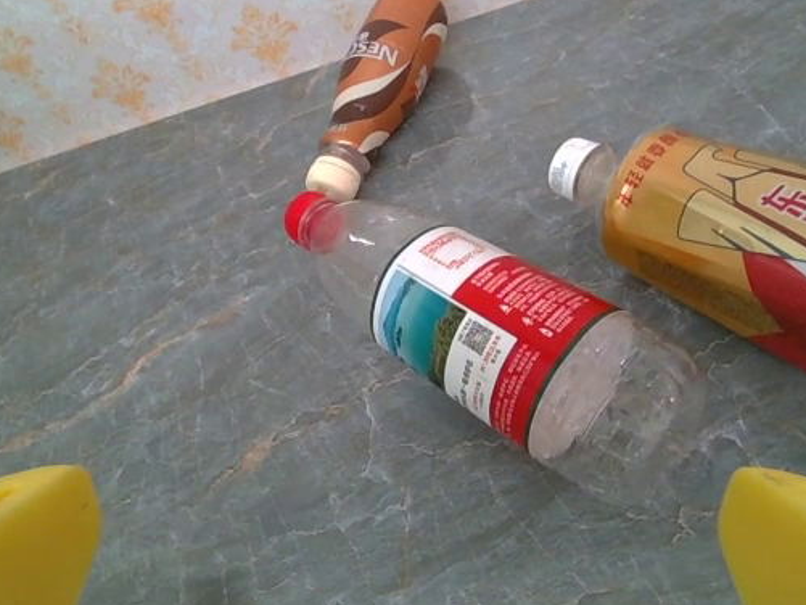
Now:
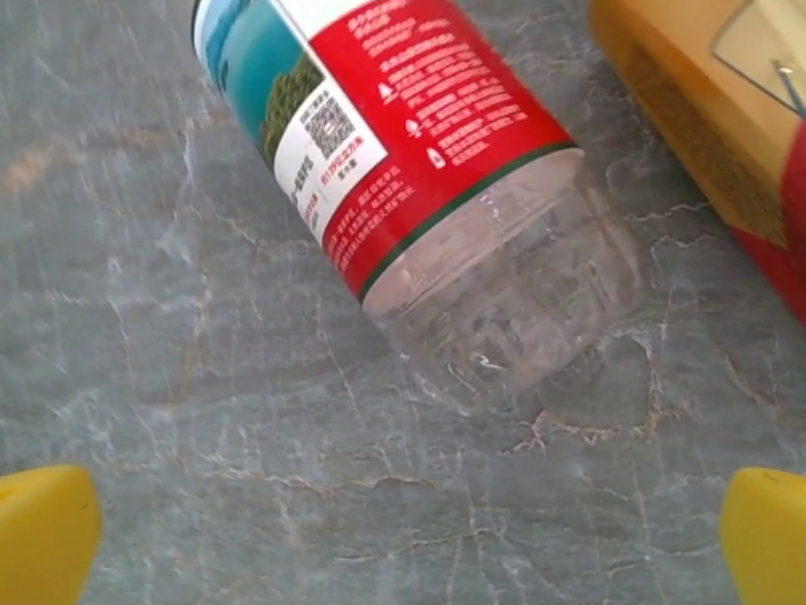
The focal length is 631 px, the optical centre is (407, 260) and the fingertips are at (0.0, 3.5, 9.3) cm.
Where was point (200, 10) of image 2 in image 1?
[376, 305]
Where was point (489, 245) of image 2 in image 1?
[594, 371]
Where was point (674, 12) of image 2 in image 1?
[649, 225]
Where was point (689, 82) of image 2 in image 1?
[675, 258]
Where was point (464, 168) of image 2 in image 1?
[563, 332]
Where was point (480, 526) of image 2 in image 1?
out of view
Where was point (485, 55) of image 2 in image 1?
[552, 278]
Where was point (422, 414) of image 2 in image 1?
[593, 537]
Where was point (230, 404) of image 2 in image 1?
[447, 574]
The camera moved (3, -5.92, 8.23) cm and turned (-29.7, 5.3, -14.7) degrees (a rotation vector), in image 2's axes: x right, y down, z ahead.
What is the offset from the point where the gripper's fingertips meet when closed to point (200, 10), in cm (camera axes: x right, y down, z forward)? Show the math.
Match in image 1: (376, 305)
Lens distortion: small
Corrected for the turn = (376, 305) rotated by (29.7, -5.3, 14.7) degrees = (344, -60)
Disparity in x = 344 - 200 = 144 px
Pixels from centre = 344 - 407 = -63 px
Depth = (focal length * move right - pixels from centre * move ahead) / disparity = (631 * 3 - (-63) * 8.23) / 144 = (1893 - (-518.49)) / 144 = 2411.49 / 144 = 16.7 cm
Right of the camera = (x - centre x) * depth / focal length = (200 - 407) * 16.7 / 631 = -5.5 cm
Down from the camera = (y - centre y) * depth / focal length = (10 - 260) * 16.7 / 631 = -6.6 cm
Offset = (right, down, depth) - fingertips = (-5.5, -6.6, 16.7) - (0.0, 3.5, 9.3) = (-5.5, -10.1, 7.4) cm
Is that point where the fingertips would close? no
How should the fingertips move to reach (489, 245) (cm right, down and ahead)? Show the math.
Match in image 1: (594, 371)
Lens distortion: small
Corrected for the turn = (594, 371) rotated by (29.7, -5.3, 14.7) degrees = (544, 77)
Disparity in y = 77 - 245 = -168 px
Pixels from centre = 77 - 260 = -183 px
Depth = (focal length * move down - pixels from centre * move ahead) / disparity = (631 * (-5.92) - (-183) * 8.23) / (-168) = (-3735.52 - (-1506.09)) / (-168) = -2229.43 / (-168) = 13.3 cm
Right of the camera = (x - centre x) * depth / focal length = (489 - 407) * 13.3 / 631 = 1.7 cm
Down from the camera = (y - centre y) * depth / focal length = (245 - 260) * 13.3 / 631 = -0.3 cm
Offset = (right, down, depth) - fingertips = (1.7, -0.3, 13.3) - (0.0, 3.5, 9.3) = (1.7, -3.8, 4.0) cm
Is that point where the fingertips would close? no
